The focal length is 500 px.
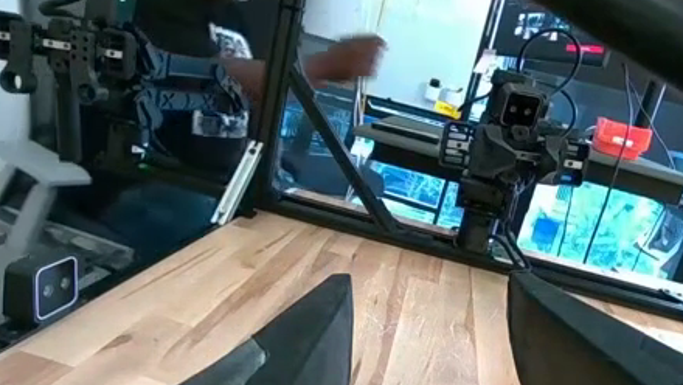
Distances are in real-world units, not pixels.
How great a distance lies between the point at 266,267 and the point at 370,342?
0.598 ft

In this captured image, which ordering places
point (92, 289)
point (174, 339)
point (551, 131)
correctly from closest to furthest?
point (174, 339) < point (92, 289) < point (551, 131)

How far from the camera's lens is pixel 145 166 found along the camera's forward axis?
0.881m

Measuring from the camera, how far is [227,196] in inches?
30.08

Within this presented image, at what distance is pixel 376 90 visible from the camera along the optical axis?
2931 mm

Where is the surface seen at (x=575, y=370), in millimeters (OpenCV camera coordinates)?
(35, 27, 72)

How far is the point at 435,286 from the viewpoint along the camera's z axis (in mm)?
664

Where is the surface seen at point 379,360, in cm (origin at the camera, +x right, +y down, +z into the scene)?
(3.6, 15.8, 46.6)

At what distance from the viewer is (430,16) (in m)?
2.768

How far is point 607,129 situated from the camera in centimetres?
108.5

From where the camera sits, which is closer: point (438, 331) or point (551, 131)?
point (438, 331)

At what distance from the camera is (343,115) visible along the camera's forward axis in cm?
281.4

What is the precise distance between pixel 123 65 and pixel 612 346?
0.828 meters

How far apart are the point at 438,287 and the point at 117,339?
396 millimetres

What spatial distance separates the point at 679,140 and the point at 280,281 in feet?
9.985

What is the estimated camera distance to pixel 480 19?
2.716 meters

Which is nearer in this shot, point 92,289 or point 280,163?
point 92,289

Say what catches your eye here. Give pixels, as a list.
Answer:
- person (216, 20)
